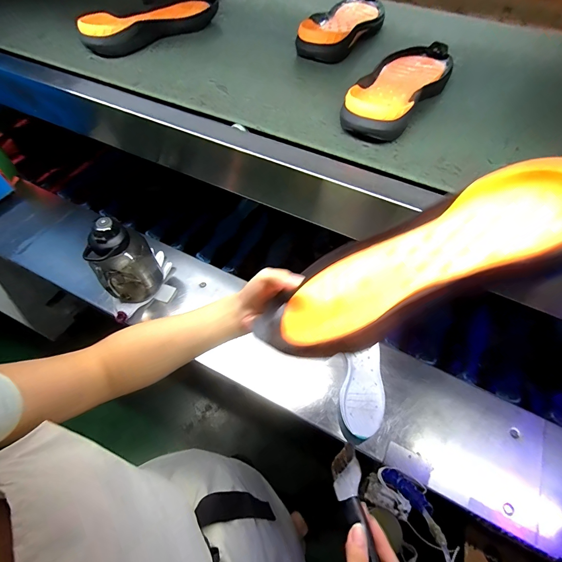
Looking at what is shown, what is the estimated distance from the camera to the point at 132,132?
0.610 metres

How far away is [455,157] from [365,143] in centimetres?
13.1

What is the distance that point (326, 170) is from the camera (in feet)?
1.385

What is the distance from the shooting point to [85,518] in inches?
7.33

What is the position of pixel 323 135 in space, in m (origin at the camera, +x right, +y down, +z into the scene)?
(0.064, -0.220, 0.462)

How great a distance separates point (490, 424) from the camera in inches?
24.62

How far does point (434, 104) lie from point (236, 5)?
51.4cm

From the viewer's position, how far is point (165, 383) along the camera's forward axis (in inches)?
49.68

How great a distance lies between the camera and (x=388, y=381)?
67.8cm

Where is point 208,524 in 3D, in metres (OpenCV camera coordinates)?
(-0.088, 0.296, 0.372)

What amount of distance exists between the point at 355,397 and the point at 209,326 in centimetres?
41.2

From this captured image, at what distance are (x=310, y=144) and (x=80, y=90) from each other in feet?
1.395

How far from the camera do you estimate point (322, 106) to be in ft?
1.645

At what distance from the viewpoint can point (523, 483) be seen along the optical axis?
0.587 meters

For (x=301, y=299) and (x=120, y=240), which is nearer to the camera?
(x=301, y=299)

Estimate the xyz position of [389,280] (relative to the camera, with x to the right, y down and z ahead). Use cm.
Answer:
(10.6, -0.1, 29.9)

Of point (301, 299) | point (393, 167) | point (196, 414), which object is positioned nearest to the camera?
point (301, 299)

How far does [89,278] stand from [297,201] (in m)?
0.659

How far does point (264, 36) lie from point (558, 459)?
1.030 m

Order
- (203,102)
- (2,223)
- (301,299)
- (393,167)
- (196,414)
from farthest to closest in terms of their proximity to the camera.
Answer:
(196,414), (2,223), (203,102), (393,167), (301,299)

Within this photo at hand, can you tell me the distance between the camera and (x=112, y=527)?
0.195 meters

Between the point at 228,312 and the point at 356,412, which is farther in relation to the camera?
the point at 356,412

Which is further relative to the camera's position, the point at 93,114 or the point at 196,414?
the point at 196,414
